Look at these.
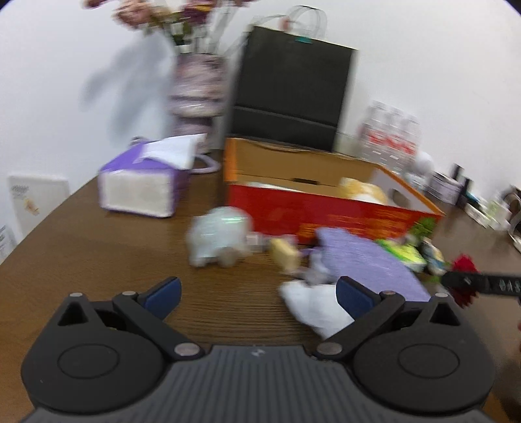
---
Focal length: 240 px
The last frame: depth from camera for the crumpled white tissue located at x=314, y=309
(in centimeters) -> about 17.8 cm
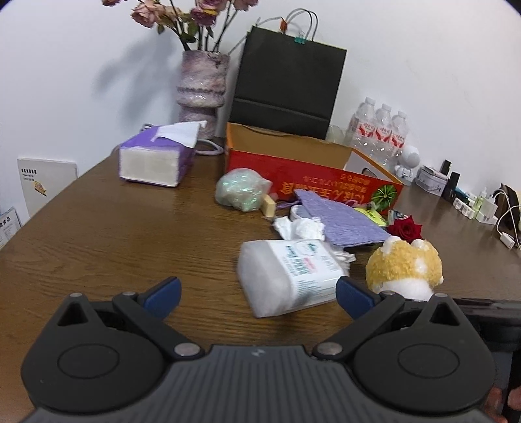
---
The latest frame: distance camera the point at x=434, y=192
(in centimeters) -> about 72.6 cm
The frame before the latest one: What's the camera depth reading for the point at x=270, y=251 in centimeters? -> about 27.4 cm
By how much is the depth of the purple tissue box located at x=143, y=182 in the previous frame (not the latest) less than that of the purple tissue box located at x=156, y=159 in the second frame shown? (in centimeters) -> 6.3 cm
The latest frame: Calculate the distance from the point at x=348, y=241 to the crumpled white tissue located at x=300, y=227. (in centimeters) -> about 5.9 cm
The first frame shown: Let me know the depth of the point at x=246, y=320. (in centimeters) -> about 18.9 cm
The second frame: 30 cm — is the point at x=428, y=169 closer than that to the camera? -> no
